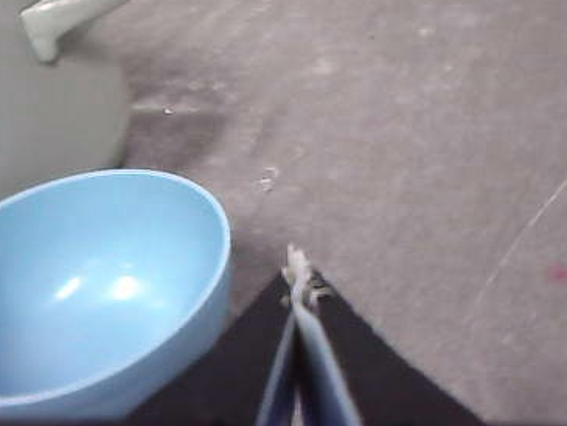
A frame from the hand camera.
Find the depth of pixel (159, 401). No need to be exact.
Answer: 3 inches.
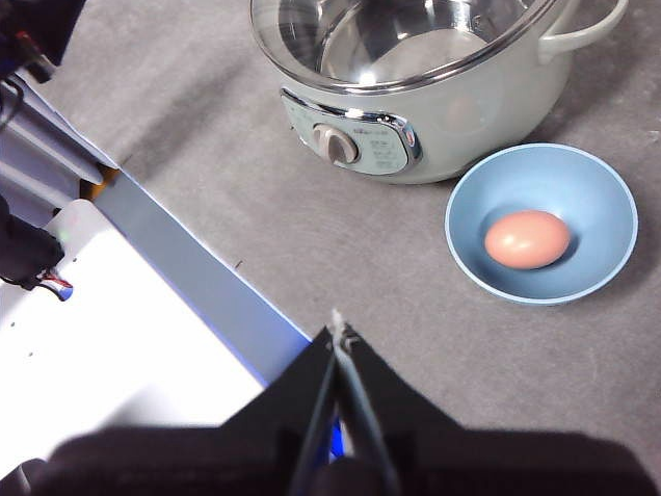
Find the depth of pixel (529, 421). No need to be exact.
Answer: 13 inches.
